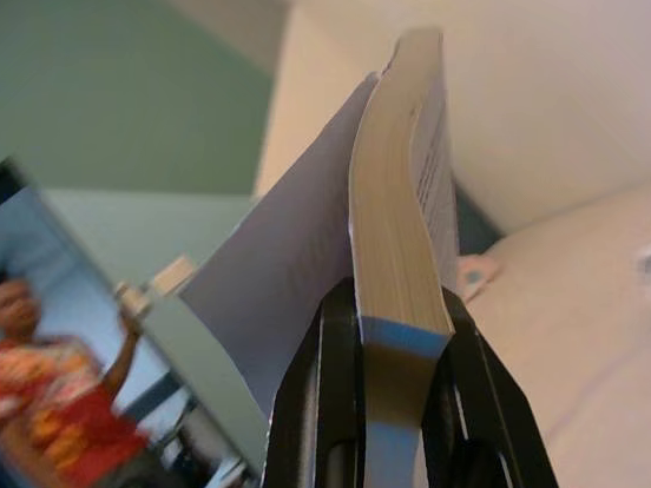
(1) Along the viewing direction, how far away is the spot at column 442, row 329 in meters?
Solution: 0.074
(2) How far off is the spot at column 355, row 321 from the spot at column 530, row 437 in meters?
Solution: 0.030
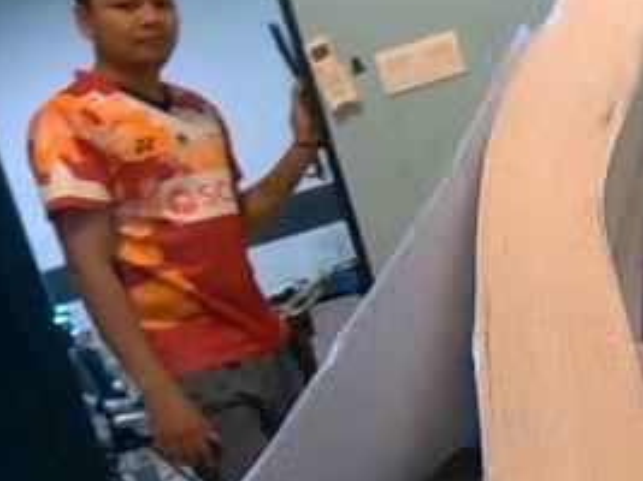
(3) Along the viewing direction, how far away is the spot at column 400, row 277 in meters?
Solution: 0.099
(4) How far off is the spot at column 87, row 164 from the page block at column 562, row 325 in meters?
Solution: 1.723
